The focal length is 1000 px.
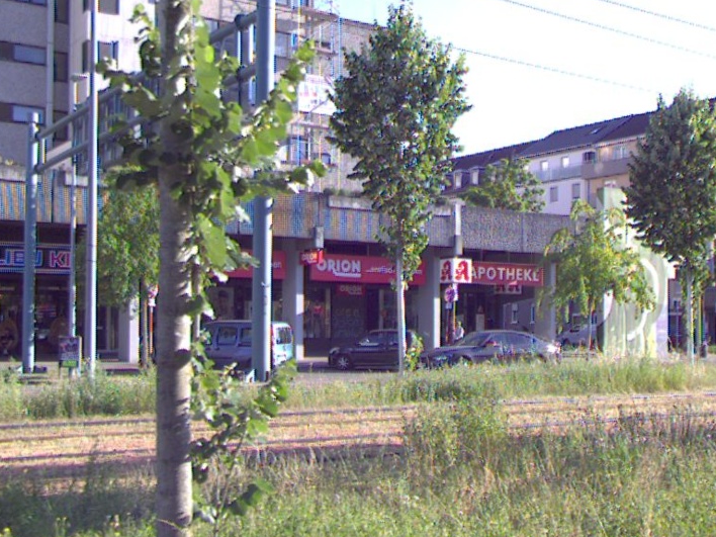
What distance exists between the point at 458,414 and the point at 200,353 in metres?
4.70

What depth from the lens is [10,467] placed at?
8.24 metres

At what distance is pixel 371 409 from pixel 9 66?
126 feet

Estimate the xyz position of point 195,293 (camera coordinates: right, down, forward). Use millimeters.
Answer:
(-744, 114, 4554)

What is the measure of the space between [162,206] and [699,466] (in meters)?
5.05

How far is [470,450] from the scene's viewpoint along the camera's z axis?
8.85m

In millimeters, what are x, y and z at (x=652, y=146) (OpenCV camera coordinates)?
(7550, -2996, 25642)

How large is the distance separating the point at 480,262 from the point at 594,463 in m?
39.1

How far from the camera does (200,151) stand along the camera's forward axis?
469cm

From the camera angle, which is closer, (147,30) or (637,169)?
(147,30)

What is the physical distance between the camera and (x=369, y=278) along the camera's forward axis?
1980 inches

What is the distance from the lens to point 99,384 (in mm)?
14533

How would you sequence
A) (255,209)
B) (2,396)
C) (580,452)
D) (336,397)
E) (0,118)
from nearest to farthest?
1. (580,452)
2. (2,396)
3. (336,397)
4. (255,209)
5. (0,118)

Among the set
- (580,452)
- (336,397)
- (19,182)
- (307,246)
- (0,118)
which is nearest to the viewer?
(580,452)

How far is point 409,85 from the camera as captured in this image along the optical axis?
19.0 meters

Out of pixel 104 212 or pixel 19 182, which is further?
pixel 19 182

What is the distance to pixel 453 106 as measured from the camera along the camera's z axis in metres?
19.5

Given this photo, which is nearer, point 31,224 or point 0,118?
point 31,224

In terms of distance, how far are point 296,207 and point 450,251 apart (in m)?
7.73

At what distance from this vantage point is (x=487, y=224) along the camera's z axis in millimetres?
45617

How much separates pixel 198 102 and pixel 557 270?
39.1 meters

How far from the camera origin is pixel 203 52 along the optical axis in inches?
189

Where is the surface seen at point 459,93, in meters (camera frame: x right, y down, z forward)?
(2.02, -3.33, 19.93)
